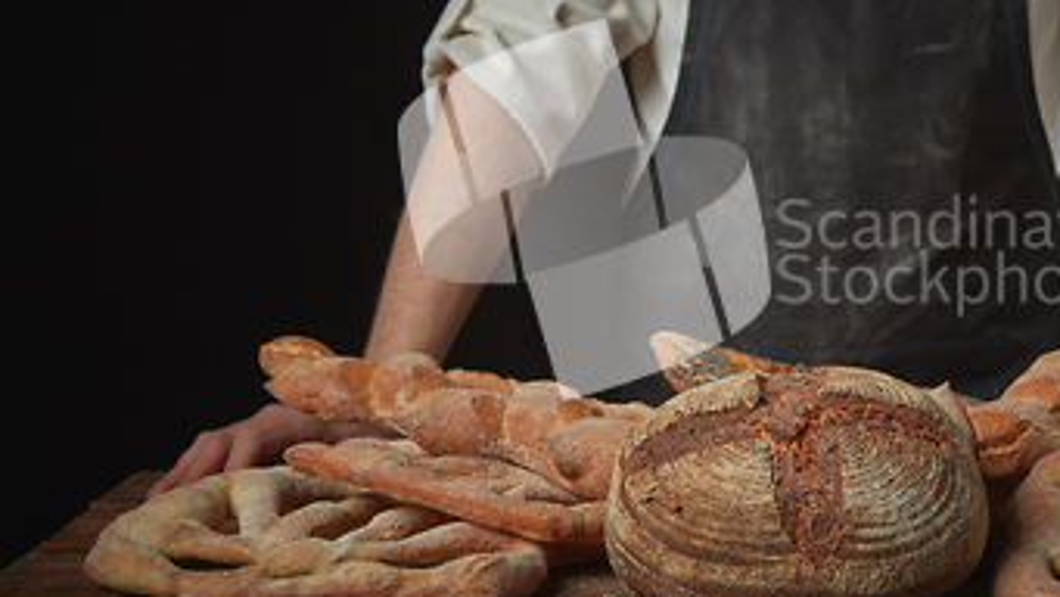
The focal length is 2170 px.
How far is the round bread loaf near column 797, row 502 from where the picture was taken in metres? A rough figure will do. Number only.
1.2
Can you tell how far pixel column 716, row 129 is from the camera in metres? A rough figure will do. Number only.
1.8
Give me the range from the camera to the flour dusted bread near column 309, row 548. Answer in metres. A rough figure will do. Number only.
1.3
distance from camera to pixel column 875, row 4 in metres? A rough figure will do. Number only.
1.8
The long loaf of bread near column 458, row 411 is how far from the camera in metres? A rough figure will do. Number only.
1.3
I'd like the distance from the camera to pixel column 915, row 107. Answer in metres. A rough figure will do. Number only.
1.8
